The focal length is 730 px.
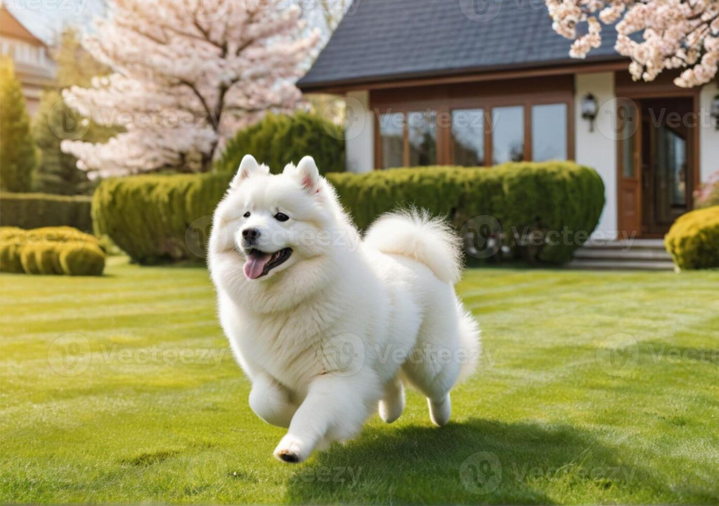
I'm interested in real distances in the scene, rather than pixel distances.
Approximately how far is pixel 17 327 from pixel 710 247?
10162 millimetres

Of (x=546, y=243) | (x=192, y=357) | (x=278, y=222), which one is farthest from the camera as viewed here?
(x=546, y=243)

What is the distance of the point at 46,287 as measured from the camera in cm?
1297

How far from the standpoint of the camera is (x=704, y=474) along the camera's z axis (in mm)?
3439

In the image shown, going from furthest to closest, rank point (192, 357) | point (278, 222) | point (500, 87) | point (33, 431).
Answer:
1. point (500, 87)
2. point (192, 357)
3. point (33, 431)
4. point (278, 222)

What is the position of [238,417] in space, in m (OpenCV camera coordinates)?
(-0.81, 1.10, 4.86)

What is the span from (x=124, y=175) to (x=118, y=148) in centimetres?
114

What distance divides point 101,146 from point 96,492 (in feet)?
67.3

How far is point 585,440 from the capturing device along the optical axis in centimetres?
407

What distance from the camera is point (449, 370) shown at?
168 inches

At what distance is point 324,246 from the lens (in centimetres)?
368

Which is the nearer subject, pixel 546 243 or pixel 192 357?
pixel 192 357

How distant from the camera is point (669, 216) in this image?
1686 cm

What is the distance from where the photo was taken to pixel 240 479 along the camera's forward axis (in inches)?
138

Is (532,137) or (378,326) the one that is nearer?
(378,326)

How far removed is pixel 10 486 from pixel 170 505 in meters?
0.87

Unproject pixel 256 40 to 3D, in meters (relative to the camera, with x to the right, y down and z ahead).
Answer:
(-3.10, -6.37, 21.73)

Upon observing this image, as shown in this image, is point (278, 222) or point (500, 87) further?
point (500, 87)

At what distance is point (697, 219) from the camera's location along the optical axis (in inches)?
464

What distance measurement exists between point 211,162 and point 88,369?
652 inches

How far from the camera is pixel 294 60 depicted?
73.6 feet

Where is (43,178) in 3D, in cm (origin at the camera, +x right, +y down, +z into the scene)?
(-1446, -338, 3319)

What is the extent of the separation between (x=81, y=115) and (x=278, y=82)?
12.4 m
